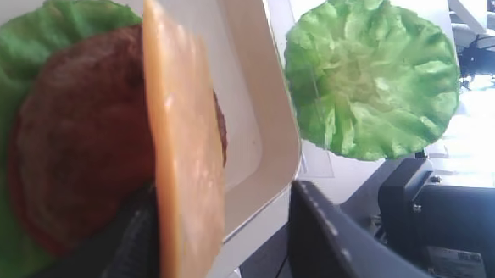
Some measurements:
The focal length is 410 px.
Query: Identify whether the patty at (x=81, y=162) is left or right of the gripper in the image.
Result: From what I can see, left.
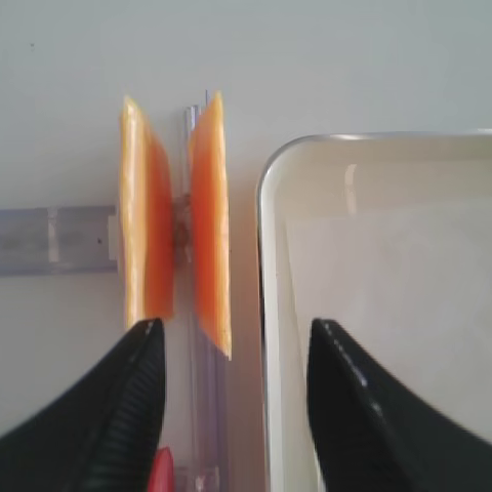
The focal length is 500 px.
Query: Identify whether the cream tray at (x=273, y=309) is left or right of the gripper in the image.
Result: From what I can see, right.
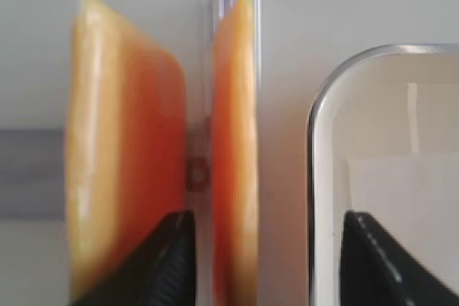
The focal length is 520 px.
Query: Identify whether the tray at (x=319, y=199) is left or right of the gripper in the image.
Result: From what I can see, right.
